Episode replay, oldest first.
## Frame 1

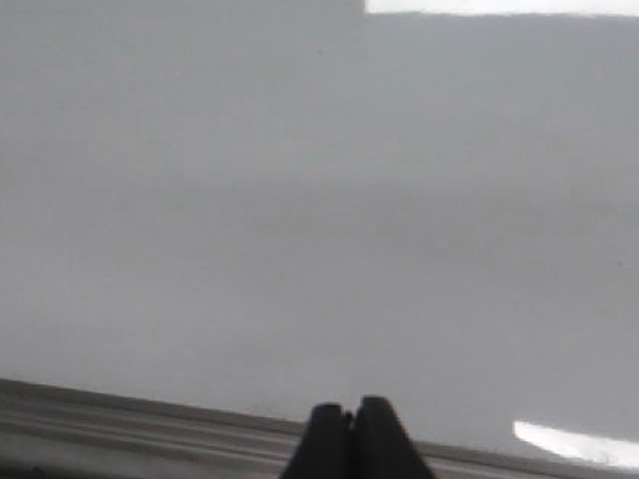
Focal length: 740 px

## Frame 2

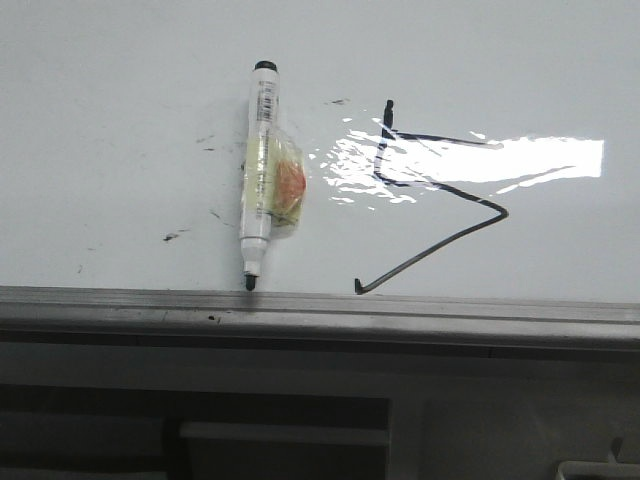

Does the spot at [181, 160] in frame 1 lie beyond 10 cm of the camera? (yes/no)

Yes.

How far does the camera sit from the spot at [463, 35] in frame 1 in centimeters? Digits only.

22.7

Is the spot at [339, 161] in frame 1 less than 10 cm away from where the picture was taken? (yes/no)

No.

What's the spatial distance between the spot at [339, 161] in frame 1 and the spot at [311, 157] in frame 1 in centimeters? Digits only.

0.9

